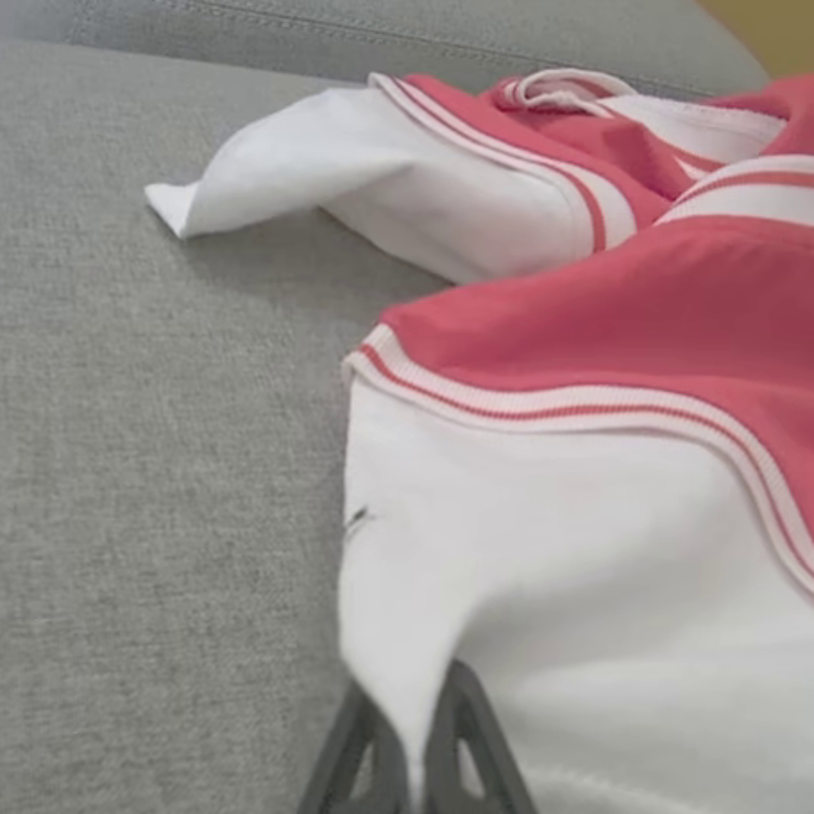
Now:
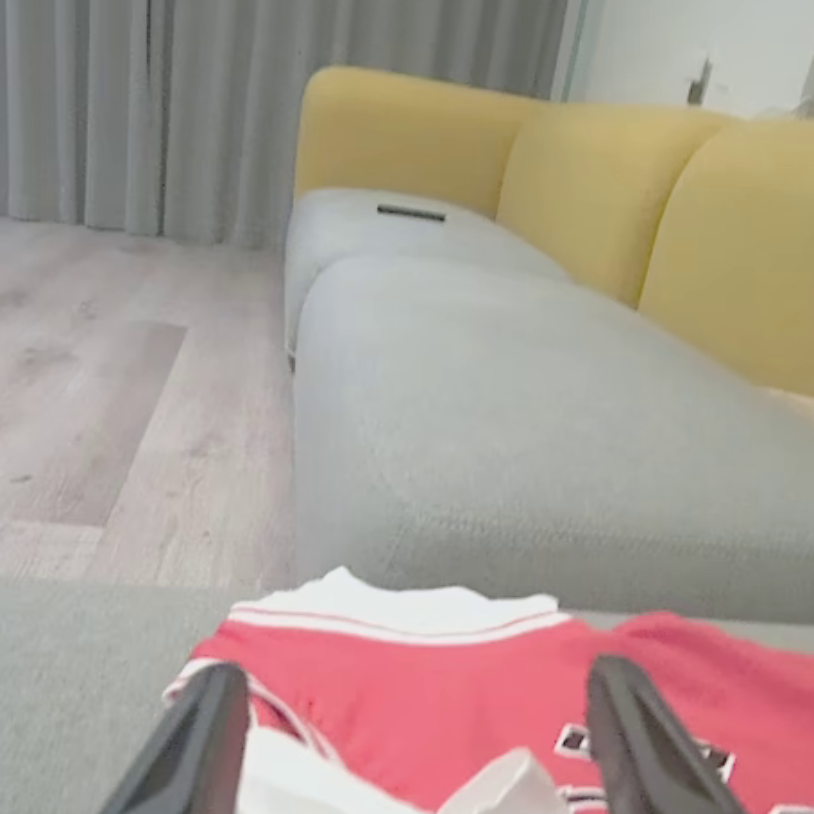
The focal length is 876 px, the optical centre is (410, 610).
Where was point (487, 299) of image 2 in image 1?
out of view
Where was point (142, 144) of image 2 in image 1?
out of view
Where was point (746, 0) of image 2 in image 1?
out of view
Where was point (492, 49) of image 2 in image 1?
out of view
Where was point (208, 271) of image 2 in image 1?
out of view
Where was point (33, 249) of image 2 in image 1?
out of view
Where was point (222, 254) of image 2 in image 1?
out of view
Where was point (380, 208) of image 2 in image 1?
out of view
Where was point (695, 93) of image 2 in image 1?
out of view
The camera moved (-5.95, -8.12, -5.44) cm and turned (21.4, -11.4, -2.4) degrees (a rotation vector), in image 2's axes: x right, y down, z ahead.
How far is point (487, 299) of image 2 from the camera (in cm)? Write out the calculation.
In image 1: out of view, so can't triangulate
Estimated depth ~ 117.4 cm
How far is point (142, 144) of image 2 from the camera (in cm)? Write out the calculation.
In image 1: out of view, so can't triangulate
Estimated depth ~ 327.9 cm
